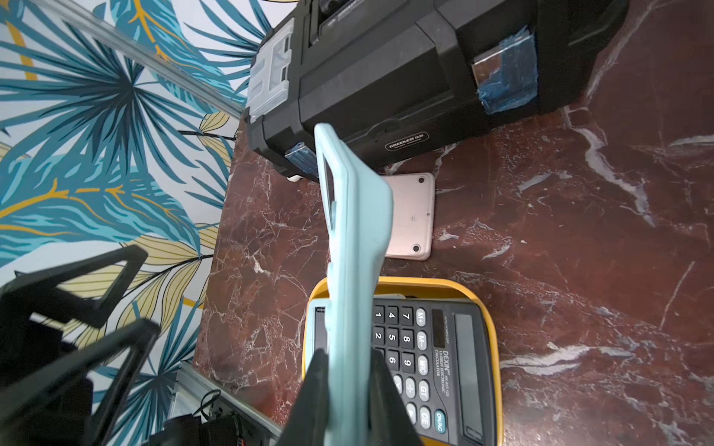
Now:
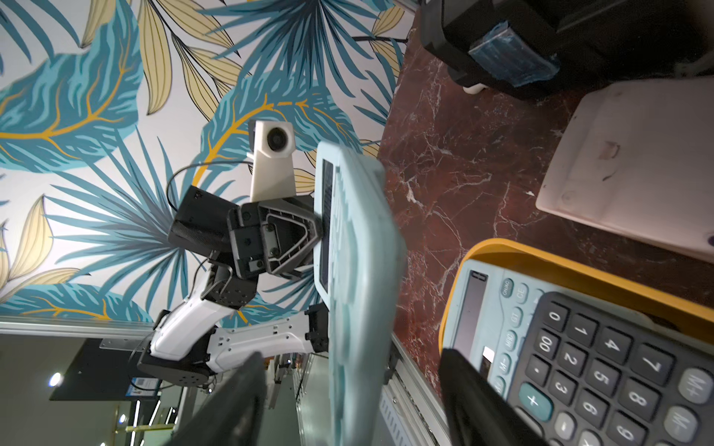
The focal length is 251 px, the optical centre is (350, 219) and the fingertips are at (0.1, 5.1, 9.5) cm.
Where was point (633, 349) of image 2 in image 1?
[399, 313]
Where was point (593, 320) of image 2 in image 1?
[381, 305]
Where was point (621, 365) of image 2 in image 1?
[397, 325]
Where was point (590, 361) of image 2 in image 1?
[386, 331]
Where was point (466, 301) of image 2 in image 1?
[316, 333]
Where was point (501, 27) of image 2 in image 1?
[301, 144]
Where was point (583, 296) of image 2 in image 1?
[376, 295]
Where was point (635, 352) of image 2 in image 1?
[400, 314]
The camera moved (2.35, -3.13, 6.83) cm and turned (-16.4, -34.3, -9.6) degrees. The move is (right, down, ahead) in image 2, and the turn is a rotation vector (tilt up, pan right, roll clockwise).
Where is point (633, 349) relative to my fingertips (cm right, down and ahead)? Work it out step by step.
Match in image 1: (399, 313)
Lens distortion: small
Corrected for the turn = (399, 313) rotated by (16.4, 34.3, 9.6) degrees = (572, 277)
Shift in y = 277 - 349 = -72 px
Pixels from centre = 277 - 219 = 58 px
Depth = (focal length * move down - pixels from centre * move ahead) / shift = (251 * (-3.13) - 58 * 6.83) / (-72) = (-785.63 - 396.14) / (-72) = -1181.77 / (-72) = 16.4 cm
Right of the camera ~ 18.5 cm
Down from the camera ~ 8.0 cm
Offset = (right, down, depth) - fingertips = (18.5, 8.0, 16.4) - (0.1, 5.1, 9.5) = (18.4, 2.9, 6.9) cm
Would closing now pinch that exact spot? no
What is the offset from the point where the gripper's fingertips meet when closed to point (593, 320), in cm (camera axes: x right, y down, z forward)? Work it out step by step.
Match in image 1: (381, 305)
Lens distortion: small
Corrected for the turn = (381, 305) rotated by (16.4, 34.3, 9.6) degrees = (547, 261)
Shift in y = 261 - 320 = -59 px
Pixels from centre = 261 - 219 = 42 px
Depth = (focal length * move down - pixels from centre * move ahead) / shift = (251 * (-3.13) - 42 * 6.83) / (-59) = (-785.63 - 286.86) / (-59) = -1072.49 / (-59) = 18.2 cm
Right of the camera ~ 17.7 cm
Down from the camera ~ 6.8 cm
Offset = (right, down, depth) - fingertips = (17.7, 6.8, 18.2) - (0.1, 5.1, 9.5) = (17.6, 1.7, 8.7) cm
Would closing now pinch that exact spot? no
